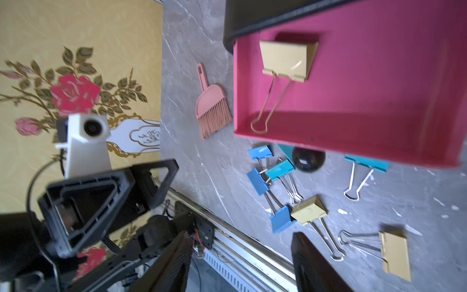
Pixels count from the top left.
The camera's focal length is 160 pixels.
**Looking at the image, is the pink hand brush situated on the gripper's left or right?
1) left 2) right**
1)

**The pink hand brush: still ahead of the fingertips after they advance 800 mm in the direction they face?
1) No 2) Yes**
1)

